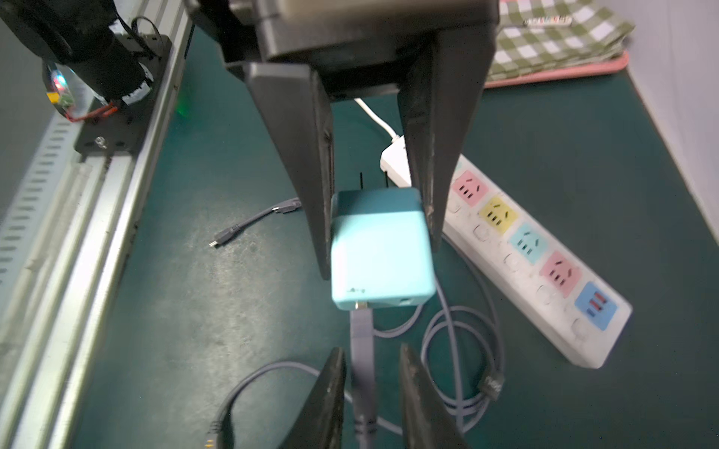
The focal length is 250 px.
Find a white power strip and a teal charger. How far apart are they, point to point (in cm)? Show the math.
White power strip: pixel (578, 311), depth ≈ 26.1 cm
Teal charger: pixel (383, 268), depth ≈ 9.1 cm
Offset across the image ≈ 22.3 cm
Depth offset = 26.1 - 9.1 = 17.0 cm
Distance = √(offset across the image² + depth offset²) = √(22.3² + 17.0²) = 28.0 cm
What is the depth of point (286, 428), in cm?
23.2
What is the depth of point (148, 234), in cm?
29.2
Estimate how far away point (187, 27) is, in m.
0.41
